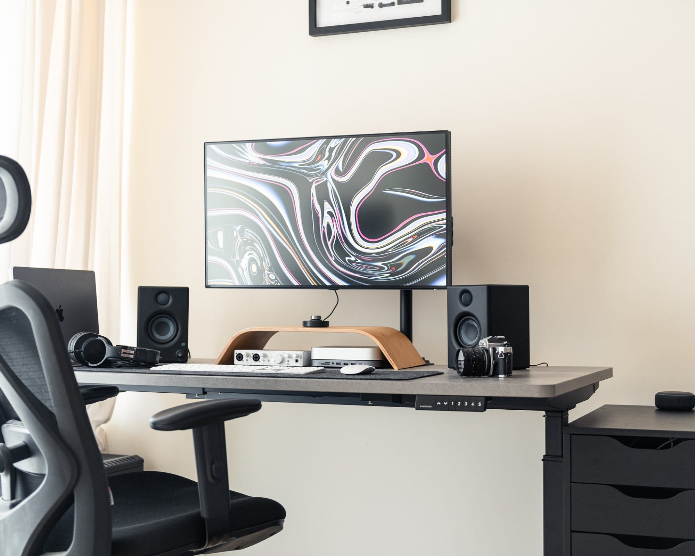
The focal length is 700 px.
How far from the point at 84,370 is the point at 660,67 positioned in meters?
1.91

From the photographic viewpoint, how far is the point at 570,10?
7.39ft

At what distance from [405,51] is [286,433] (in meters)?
1.42

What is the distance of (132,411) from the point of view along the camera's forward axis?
8.91 ft

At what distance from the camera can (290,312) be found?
2531 mm

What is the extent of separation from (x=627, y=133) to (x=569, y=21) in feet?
1.35

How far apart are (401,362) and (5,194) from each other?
3.60 ft

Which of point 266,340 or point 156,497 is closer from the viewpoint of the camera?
point 156,497

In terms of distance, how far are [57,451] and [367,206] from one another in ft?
3.92

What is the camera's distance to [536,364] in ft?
7.22

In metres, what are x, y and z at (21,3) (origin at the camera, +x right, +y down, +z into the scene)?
(-1.08, -0.91, 2.32)

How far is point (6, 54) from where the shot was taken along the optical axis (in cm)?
231

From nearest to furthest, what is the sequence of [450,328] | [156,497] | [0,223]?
[0,223]
[156,497]
[450,328]

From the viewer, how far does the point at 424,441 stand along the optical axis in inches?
94.2

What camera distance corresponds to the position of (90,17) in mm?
2604

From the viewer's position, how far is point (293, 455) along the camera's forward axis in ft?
8.32

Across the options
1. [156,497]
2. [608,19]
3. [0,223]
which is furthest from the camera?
[608,19]

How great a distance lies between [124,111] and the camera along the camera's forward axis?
9.02 ft

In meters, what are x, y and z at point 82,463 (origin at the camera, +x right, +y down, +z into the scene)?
(-0.43, 0.30, 1.14)

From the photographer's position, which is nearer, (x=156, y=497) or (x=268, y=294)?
(x=156, y=497)

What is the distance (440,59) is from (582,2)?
18.9 inches

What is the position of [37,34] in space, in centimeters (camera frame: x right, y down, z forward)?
(-105, -82, 236)
